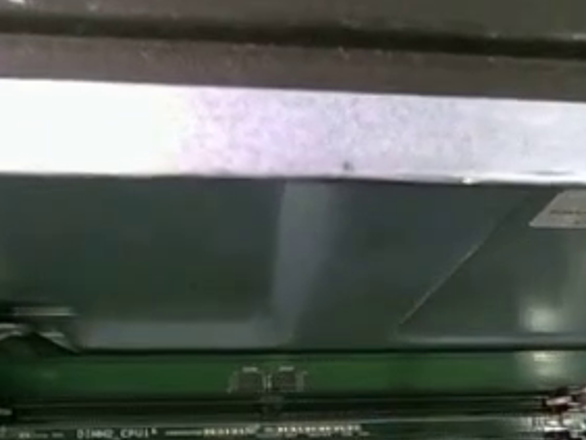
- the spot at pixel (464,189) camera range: 6 centimetres
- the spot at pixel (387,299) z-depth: 15 centimetres
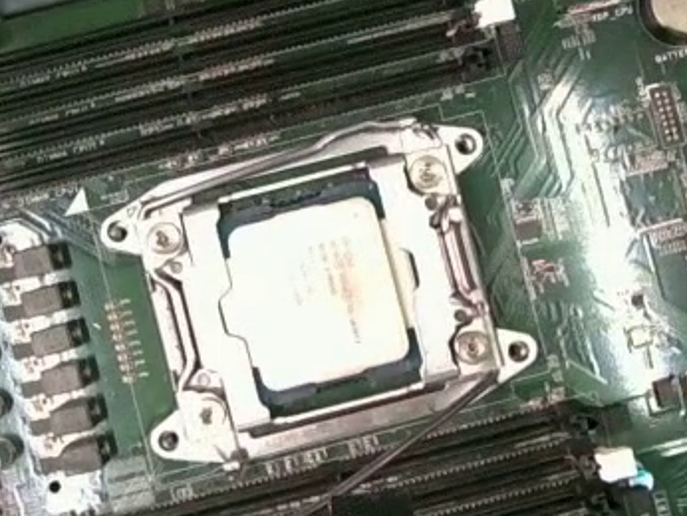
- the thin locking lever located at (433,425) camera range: 21 centimetres
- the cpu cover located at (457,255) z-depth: 20 centimetres
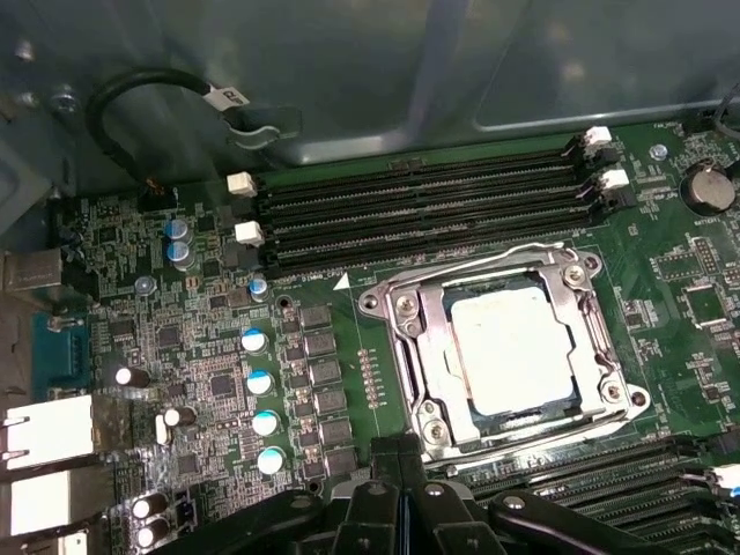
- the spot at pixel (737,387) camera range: 18 centimetres
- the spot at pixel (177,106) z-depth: 15 centimetres
